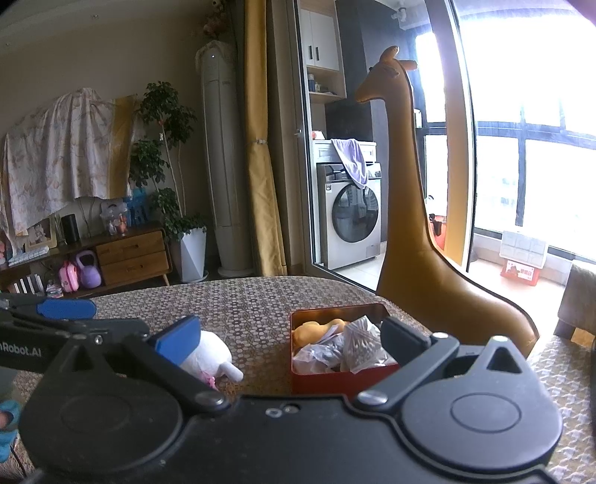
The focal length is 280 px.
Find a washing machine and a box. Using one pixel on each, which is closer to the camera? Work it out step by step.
Washing machine: pixel (348, 210), depth ≈ 203.8 cm
Box: pixel (340, 382), depth ≈ 33.3 cm
Comparison: 33.3 < 203.8
Closer to the camera: box
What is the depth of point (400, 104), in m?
0.75
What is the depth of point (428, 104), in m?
2.24
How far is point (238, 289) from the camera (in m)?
0.74
